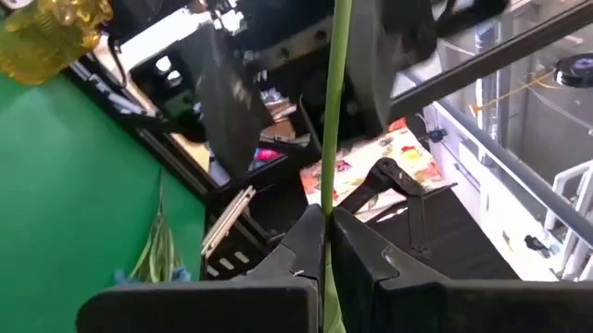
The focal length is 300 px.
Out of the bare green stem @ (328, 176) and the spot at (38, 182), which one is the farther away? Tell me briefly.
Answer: The spot at (38, 182) is deeper.
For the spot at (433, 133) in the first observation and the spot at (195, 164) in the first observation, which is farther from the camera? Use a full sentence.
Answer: The spot at (433, 133) in the first observation is the farther one.
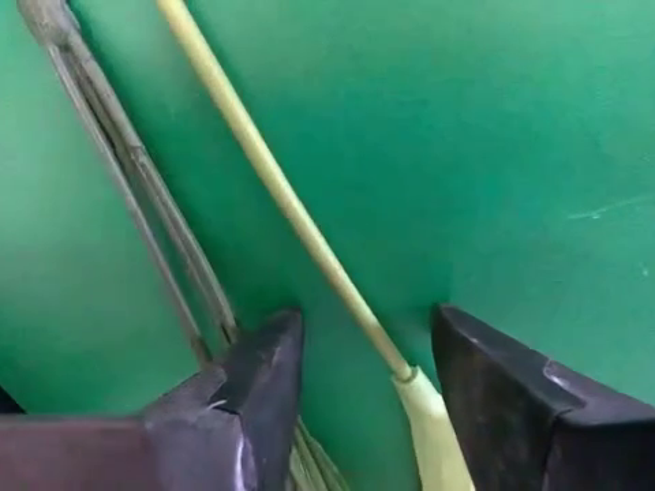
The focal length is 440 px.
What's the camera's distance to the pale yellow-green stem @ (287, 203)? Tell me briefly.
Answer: It's about 0.09 meters away.
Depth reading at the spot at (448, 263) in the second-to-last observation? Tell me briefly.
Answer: Estimated at 2.03 meters.
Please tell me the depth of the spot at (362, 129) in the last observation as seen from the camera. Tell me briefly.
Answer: Maybe 0.09 meters.
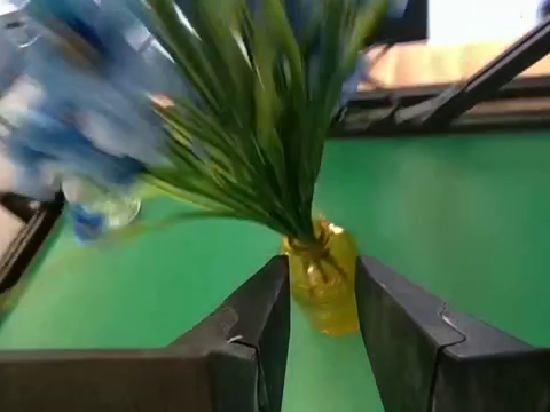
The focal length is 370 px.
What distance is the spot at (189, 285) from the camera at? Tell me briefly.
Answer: That's 0.40 meters.
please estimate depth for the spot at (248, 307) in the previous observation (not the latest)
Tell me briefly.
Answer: Roughly 0.11 meters.
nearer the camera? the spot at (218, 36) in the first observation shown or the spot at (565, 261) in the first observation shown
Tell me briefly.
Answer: That's the spot at (218, 36) in the first observation shown.
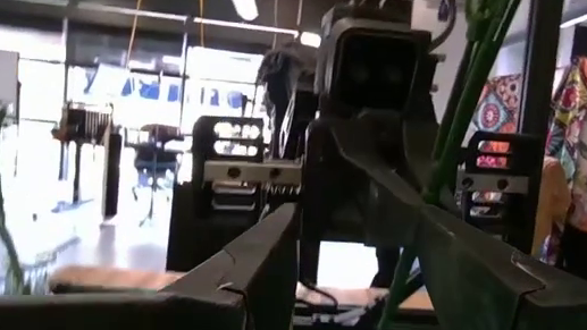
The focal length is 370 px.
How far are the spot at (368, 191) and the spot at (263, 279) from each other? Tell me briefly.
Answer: My estimate is 0.08 meters.
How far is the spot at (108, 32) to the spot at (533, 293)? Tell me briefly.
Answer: It's about 4.93 meters.
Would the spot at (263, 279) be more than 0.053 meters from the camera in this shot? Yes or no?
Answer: Yes
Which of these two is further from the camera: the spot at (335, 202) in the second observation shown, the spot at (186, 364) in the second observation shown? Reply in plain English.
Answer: The spot at (186, 364) in the second observation shown, I'd say.
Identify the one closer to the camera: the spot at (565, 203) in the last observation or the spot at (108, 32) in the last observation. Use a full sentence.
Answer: The closer one is the spot at (565, 203) in the last observation.
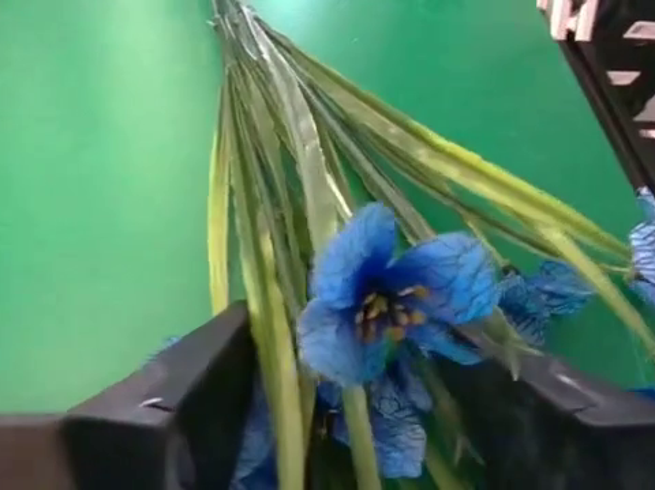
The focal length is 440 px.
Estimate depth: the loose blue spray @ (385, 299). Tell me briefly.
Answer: Maybe 0.08 meters.
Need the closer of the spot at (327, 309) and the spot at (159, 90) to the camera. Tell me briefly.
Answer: Going with the spot at (327, 309).
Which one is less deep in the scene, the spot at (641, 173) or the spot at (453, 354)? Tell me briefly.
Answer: The spot at (453, 354), I think.
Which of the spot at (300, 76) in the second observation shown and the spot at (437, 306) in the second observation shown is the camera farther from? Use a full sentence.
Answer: My answer is the spot at (437, 306) in the second observation shown.
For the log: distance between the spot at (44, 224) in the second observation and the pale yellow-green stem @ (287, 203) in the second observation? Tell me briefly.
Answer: Roughly 0.06 meters.
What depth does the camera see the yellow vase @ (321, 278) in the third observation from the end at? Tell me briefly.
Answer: 0.25 meters or so.
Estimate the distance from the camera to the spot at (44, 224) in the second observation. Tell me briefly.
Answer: It's about 0.10 meters away.
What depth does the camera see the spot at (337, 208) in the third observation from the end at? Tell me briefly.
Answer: It's roughly 0.41 meters from the lens.
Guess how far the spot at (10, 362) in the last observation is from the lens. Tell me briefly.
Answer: The depth is 0.09 meters.
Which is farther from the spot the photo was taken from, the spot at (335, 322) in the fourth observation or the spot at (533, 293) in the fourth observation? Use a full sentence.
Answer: The spot at (335, 322) in the fourth observation lies farther out.
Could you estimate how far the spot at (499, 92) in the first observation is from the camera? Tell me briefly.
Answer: 3.08 meters from the camera.
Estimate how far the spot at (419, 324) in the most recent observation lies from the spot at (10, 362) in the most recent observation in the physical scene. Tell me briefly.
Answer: Best guess: 0.09 meters.
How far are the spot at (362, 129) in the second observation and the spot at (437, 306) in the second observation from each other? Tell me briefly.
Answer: Straight line: 0.05 meters.
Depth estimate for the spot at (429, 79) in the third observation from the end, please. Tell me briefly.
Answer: About 0.48 meters.
